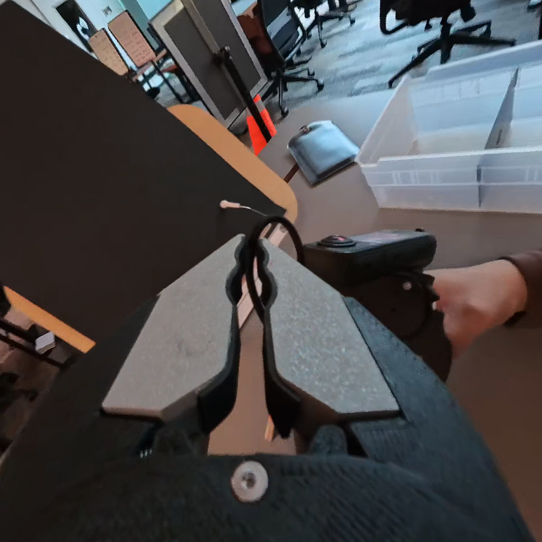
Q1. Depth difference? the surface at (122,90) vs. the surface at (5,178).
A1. 0.070 m

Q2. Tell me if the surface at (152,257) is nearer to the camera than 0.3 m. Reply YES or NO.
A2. NO

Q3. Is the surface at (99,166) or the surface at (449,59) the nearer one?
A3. The surface at (99,166)

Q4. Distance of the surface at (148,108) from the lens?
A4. 0.398 m

